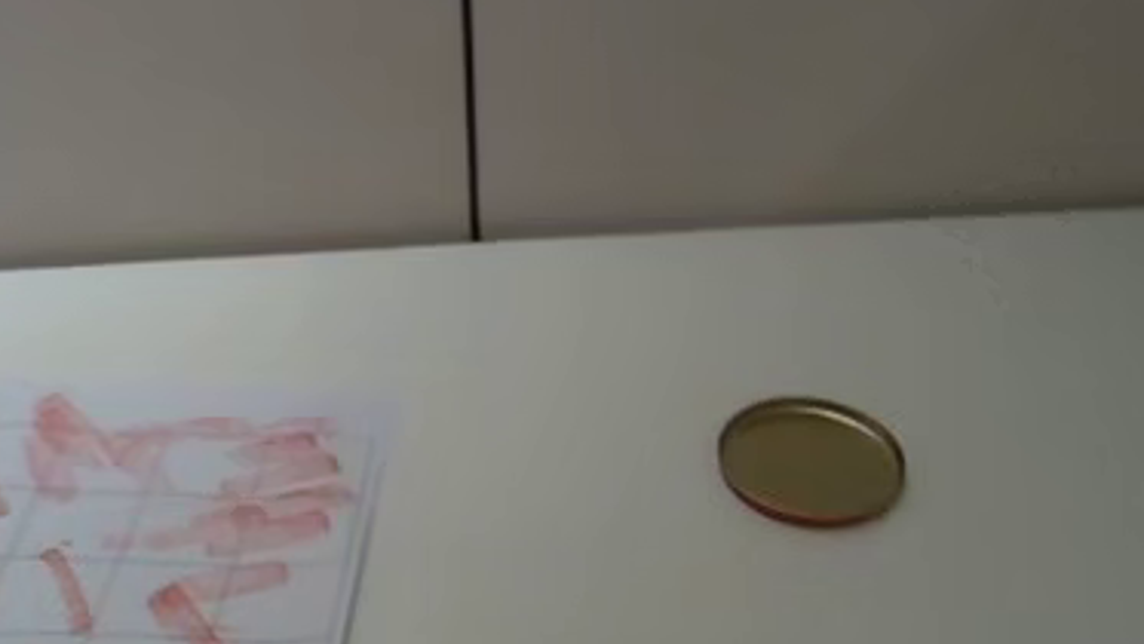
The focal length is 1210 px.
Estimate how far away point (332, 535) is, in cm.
41.6
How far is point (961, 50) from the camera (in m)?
0.50
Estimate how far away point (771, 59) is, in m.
0.50
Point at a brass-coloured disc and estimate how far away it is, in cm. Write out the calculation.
Pixel: (820, 464)
Endpoints: (722, 461), (903, 461)
Size in the image = 903 − 722 = 181 px
Physical size ≈ 6.5 cm
Distance = focal length × physical size / size in the image = 1210 × 6.5 / 181 = 43.5 cm
